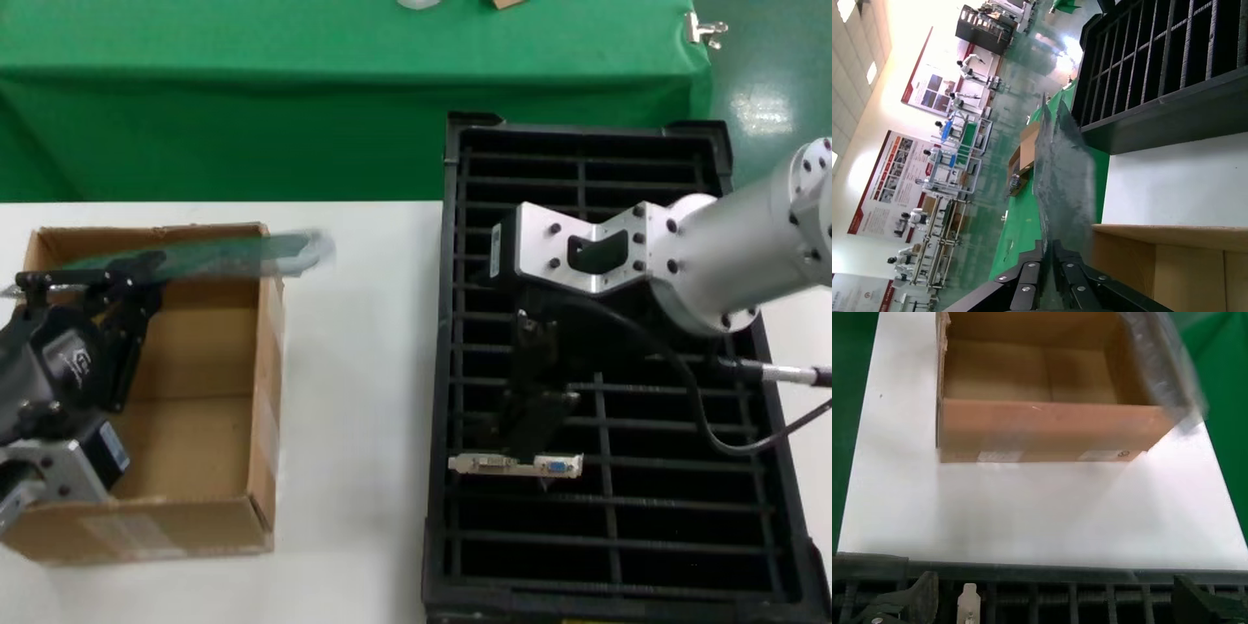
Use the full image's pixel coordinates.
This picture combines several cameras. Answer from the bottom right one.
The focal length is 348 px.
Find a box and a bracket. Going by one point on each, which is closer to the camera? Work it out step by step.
Box: at (1042, 431), depth ≈ 42.9 cm
Bracket: at (969, 615), depth ≈ 29.2 cm
Comparison: 29.2 < 42.9
Closer: bracket
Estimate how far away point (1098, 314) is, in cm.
57.6
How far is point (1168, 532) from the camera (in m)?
0.528
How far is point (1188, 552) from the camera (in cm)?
52.0
